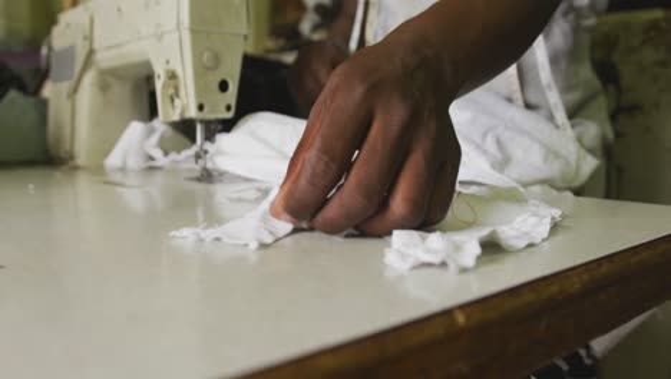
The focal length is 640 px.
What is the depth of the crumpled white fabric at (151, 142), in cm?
108.1
